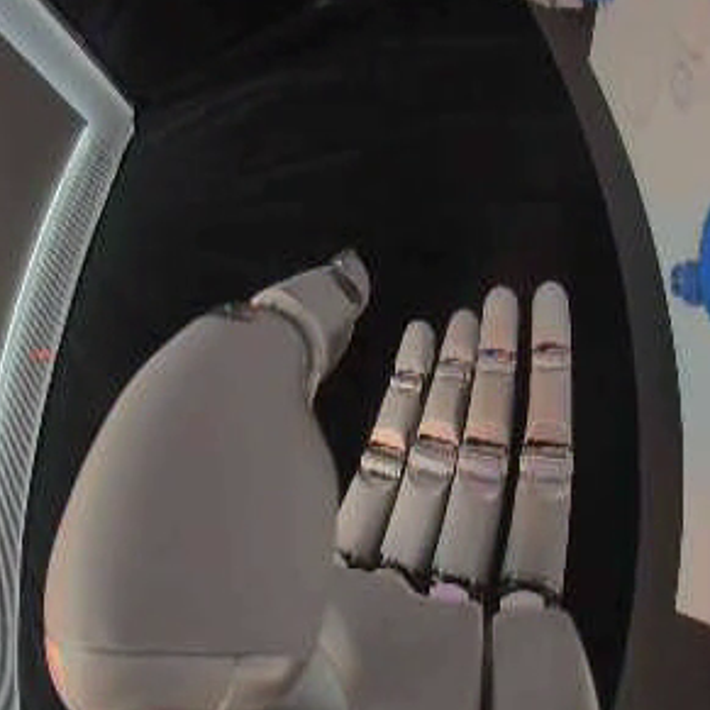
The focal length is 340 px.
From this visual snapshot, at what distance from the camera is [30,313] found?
0.88 meters

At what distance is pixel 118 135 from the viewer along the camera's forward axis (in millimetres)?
1226

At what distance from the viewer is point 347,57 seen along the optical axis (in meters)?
0.95

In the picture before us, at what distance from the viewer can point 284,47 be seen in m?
1.08

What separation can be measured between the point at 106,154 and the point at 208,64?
0.59m

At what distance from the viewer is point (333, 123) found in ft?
2.88

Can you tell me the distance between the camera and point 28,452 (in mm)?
818

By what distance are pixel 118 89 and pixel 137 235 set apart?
91.4 cm

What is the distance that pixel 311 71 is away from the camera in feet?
3.23

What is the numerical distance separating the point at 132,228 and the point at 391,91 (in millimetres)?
973

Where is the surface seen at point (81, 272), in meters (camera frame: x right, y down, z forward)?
(-1.117, -0.293, 1.059)

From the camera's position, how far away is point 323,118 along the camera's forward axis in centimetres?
89.6

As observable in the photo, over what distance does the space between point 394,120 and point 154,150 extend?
1.02 meters

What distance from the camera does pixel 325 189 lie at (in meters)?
0.81

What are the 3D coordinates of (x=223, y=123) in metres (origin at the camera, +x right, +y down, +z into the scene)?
(-0.458, -0.687, 1.042)

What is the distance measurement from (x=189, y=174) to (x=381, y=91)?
2.246ft

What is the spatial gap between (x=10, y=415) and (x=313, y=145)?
1311 millimetres

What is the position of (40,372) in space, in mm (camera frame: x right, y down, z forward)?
(-1186, 41, 893)

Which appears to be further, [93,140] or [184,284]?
[93,140]
